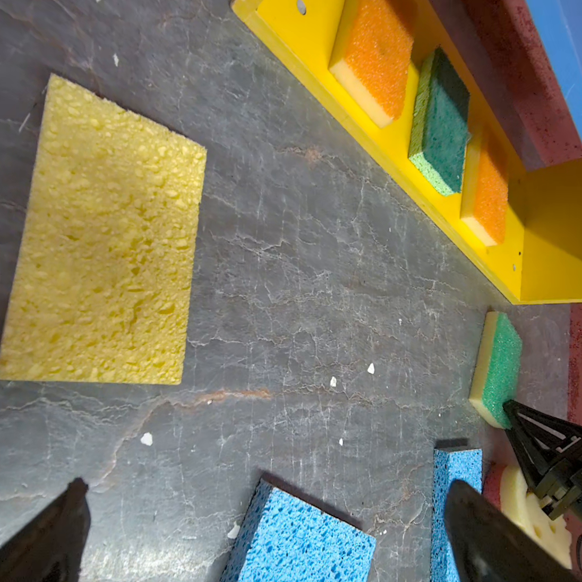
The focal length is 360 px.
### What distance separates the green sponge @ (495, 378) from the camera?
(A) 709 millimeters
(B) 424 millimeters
B

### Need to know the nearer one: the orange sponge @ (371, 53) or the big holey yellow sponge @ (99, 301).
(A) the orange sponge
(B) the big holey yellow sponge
B

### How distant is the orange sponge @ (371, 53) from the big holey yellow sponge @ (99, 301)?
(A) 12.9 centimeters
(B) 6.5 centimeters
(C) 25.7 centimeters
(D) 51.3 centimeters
C

